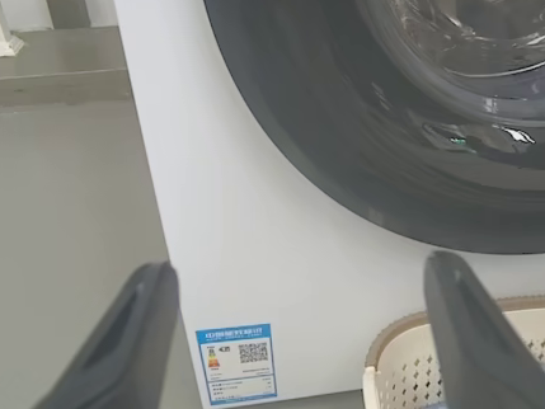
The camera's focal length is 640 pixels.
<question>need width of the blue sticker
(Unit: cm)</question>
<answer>Approximately 6.2 cm</answer>
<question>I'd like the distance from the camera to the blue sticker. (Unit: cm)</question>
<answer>Approximately 53.9 cm</answer>
